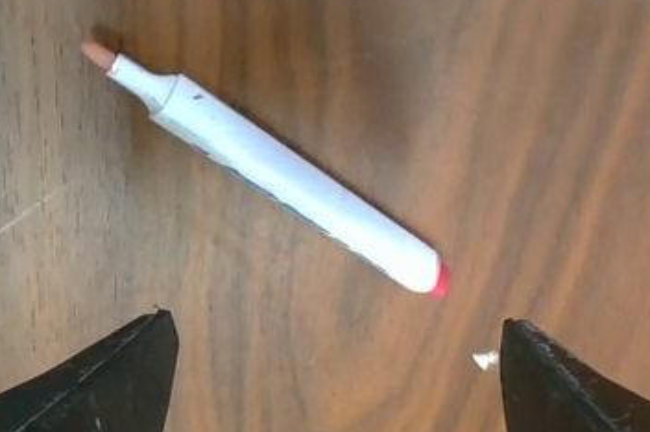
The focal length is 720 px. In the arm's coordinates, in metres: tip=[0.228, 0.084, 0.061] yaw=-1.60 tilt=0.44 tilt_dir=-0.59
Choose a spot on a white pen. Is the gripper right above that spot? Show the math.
White pen: pixel (183, 109)
Going straight down, the gripper lands at: (293, 220)
Gap right in the image: about -0.025 m
Gap up in the image: about 0.035 m
Image right, in the arm's axes = (cos(yaw), sin(yaw)) = (cos(-1.60), sin(-1.60)) = (-0.029, -1.000)
Image up, in the arm's axes = (-sin(yaw), cos(yaw)) = (1.000, -0.029)
Move = gap right * image right + gap up * image up = -0.025 * (-0.029, -1.000) + 0.035 * (1.000, -0.029) = (0.036, 0.024) m
Goal = tip + move = (0.228, 0.084) + (0.036, 0.024) = (0.264, 0.108) m
Distance to move = sqrt(0.036^2 + 0.024^2) = 0.043 m
Lined up (within 0.02 m)? 0.043 >= 0.02, so no
